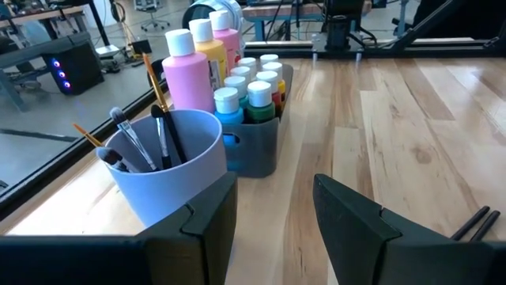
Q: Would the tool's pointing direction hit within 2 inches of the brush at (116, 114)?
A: no
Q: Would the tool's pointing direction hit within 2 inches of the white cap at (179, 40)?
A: no
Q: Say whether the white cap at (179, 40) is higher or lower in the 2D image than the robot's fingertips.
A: higher
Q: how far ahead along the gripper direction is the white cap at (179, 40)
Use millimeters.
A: 187 millimeters
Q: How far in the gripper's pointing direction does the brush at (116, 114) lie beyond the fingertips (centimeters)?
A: 6.3 centimeters
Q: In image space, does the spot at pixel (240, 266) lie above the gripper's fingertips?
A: no
